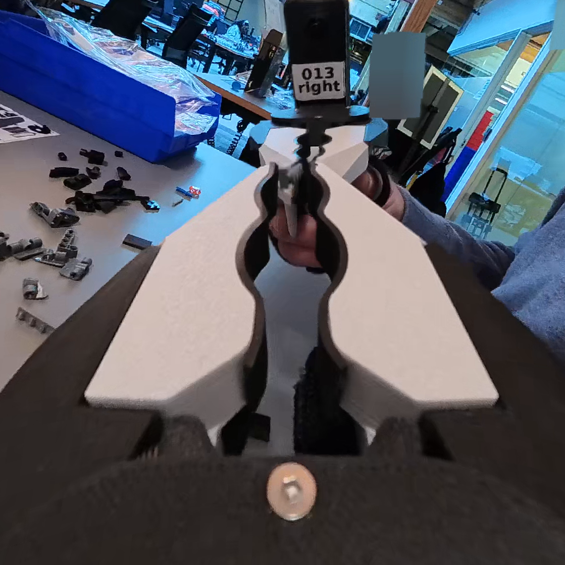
The point at x=218, y=161 and the point at x=433, y=248 differ in depth, and the closer of them is the point at x=433, y=248.
Checking the point at x=156, y=430 against the point at x=194, y=137, the one with less depth is the point at x=156, y=430.
The distance from the camera to the point at x=249, y=330 is 3.0 in.
The point at x=563, y=271 is at a depth of 10.1 in.
The range from the camera to the point at x=265, y=238 is 4.2 in.
The straight-line distance between the point at x=563, y=271 and the point at x=218, y=161 is 22.9 in.
